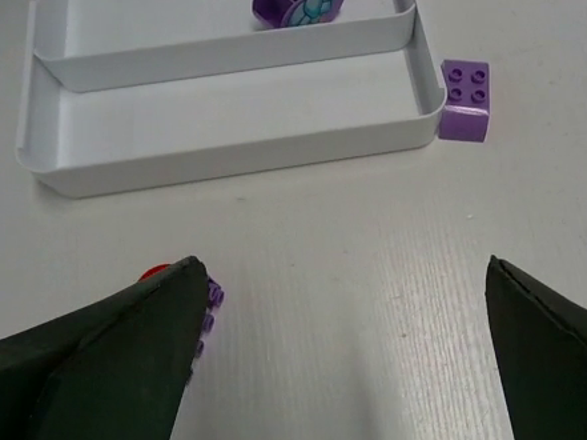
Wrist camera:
- The purple brick near (467, 100) — how wide is it in reality?
- approximately 29 millimetres
- Give me the longest visible dimension of the purple brick near (467, 100).
- approximately 58 millimetres
- What is the depth value of the tray near (236, 152)?
- approximately 328 millimetres
